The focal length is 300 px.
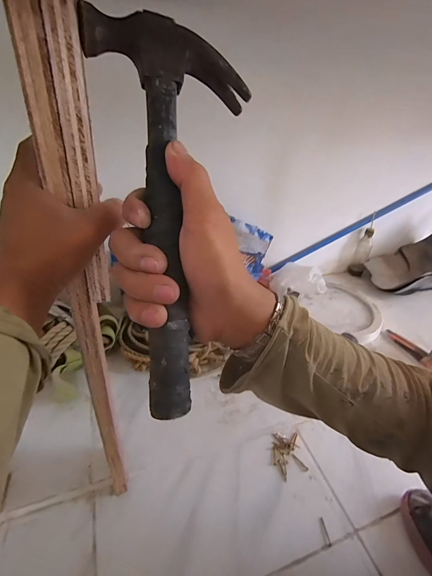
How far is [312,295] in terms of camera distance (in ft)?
3.23

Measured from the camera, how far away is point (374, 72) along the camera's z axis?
0.83 m

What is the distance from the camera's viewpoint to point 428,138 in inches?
41.69

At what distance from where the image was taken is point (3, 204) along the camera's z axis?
0.756 ft

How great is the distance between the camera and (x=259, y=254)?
0.83 m

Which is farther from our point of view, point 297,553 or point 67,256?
point 297,553

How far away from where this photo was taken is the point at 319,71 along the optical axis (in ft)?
2.81

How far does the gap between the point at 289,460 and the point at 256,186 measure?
112.9cm

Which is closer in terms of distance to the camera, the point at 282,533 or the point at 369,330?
the point at 282,533

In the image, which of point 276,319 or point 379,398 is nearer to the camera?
point 276,319

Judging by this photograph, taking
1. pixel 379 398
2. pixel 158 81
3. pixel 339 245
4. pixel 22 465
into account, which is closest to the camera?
pixel 158 81

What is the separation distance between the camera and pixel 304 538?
494 mm

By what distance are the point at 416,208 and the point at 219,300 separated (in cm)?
122.6

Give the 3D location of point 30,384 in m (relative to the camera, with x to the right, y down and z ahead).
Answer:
(-0.120, 0.063, 0.195)

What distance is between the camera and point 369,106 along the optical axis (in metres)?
0.99

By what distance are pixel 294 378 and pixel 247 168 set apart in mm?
1203

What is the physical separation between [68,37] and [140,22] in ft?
0.19

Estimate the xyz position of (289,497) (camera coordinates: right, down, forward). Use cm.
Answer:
(13.3, 37.7, 53.6)

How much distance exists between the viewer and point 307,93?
95.7 centimetres

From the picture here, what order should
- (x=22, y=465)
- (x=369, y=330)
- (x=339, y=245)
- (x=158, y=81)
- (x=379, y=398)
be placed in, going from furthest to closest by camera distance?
(x=339, y=245)
(x=369, y=330)
(x=22, y=465)
(x=379, y=398)
(x=158, y=81)

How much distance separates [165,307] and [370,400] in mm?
194

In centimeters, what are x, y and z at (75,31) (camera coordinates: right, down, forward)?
(-8.9, -16.3, 18.7)

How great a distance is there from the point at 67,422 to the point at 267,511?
0.41 metres
